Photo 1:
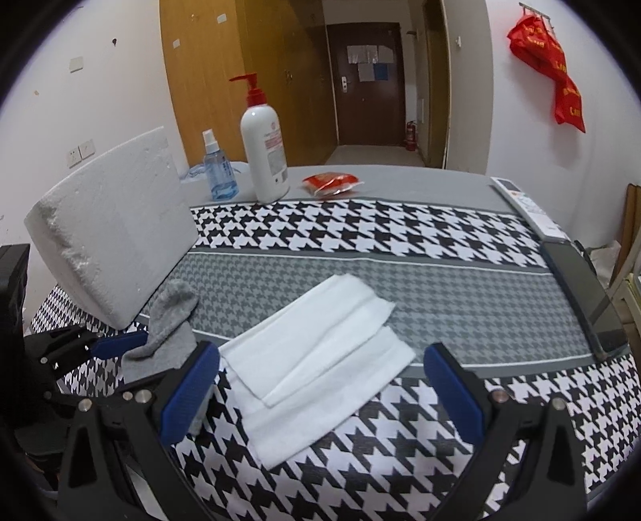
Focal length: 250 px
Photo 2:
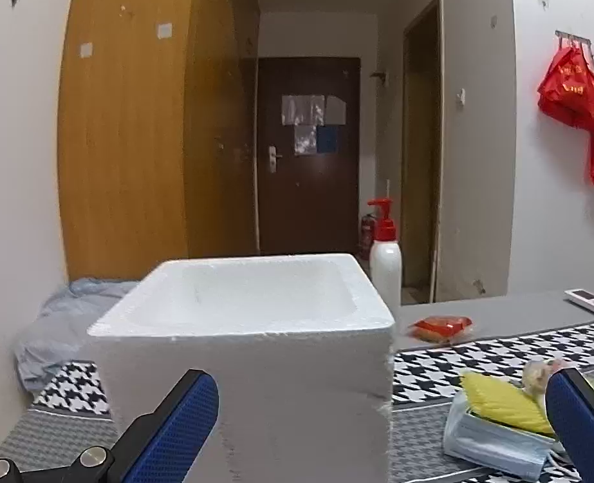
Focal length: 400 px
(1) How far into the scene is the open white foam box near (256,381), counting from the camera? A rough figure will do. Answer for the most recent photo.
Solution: 21 centimeters
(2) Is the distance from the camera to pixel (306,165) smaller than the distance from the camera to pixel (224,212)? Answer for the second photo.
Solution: no
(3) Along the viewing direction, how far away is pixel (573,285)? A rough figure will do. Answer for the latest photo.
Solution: 142 centimeters
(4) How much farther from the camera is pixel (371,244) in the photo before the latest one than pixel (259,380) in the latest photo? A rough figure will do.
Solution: 4 centimeters
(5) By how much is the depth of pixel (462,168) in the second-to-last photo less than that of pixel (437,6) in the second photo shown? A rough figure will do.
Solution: 66 centimeters
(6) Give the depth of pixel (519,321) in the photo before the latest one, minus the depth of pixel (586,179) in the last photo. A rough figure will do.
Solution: -118 centimeters
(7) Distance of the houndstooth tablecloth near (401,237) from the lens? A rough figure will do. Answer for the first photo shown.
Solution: 25 centimeters
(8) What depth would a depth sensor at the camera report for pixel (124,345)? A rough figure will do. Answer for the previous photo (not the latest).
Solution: 15 centimeters
